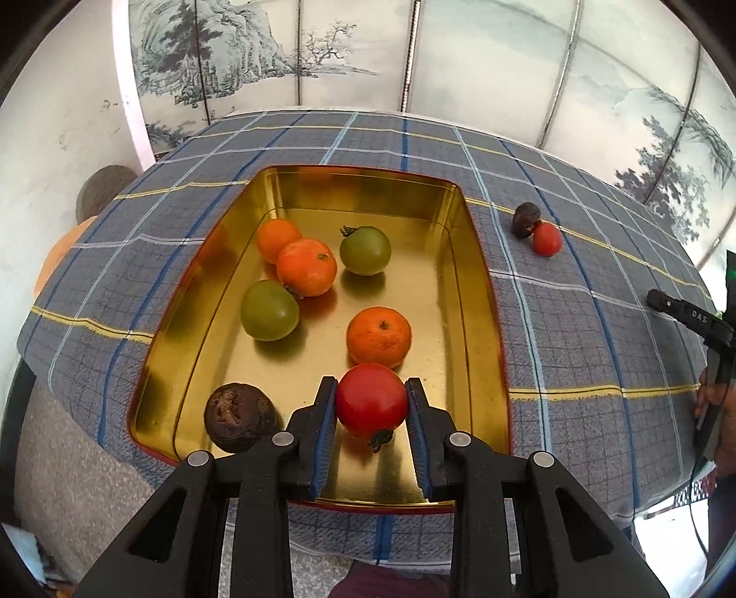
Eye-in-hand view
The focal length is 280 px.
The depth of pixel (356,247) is 7 in.
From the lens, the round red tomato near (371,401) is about 4 in away.
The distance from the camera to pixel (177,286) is 5 in.
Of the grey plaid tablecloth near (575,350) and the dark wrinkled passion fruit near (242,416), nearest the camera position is the dark wrinkled passion fruit.
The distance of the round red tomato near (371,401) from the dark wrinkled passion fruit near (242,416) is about 3 in.
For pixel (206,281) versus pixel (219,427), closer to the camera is pixel (219,427).
